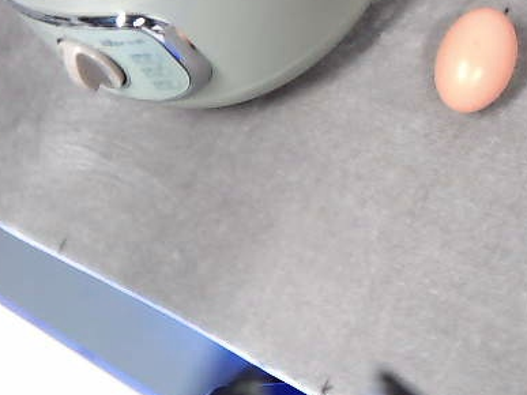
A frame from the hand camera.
Q1. If the gripper wants to line up with the egg, which way should it move laterally?
A1. Right.

Q2. Which way along the image's horizontal axis does the egg need to go to meet the knob? Reply with left or right.
A2. Left.

Q3. As seen in this image, should the gripper go down or up to line up with the egg?
A3. Up.

